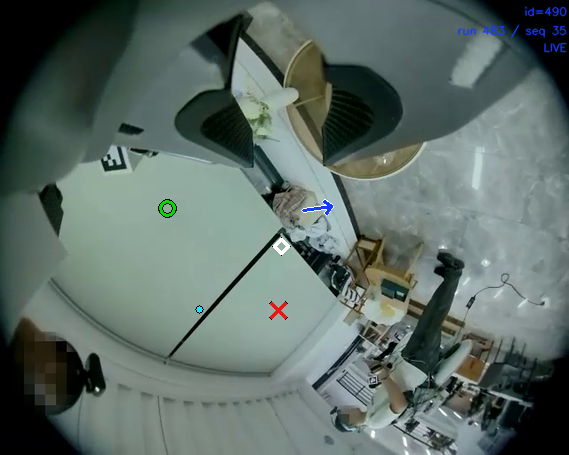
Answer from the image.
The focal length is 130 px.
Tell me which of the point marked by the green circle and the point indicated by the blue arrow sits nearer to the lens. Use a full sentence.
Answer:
When the point marked by the green circle and the point indicated by the blue arrow are compared by distance to the camera, the closer is the point marked by the green circle.
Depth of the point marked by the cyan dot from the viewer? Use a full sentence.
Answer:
The depth of the point marked by the cyan dot is 96.2 centimeters.
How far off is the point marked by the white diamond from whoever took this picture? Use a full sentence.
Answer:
The distance between the lens and the point marked by the white diamond is 127.3 centimeters.
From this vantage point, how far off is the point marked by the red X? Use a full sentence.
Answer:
Along the camera's viewing axis, the point marked by the red X is 144.6 centimeters out.
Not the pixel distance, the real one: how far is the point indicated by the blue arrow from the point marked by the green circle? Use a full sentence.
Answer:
Going straight from the point indicated by the blue arrow to the point marked by the green circle covers 133.7 centimeters.
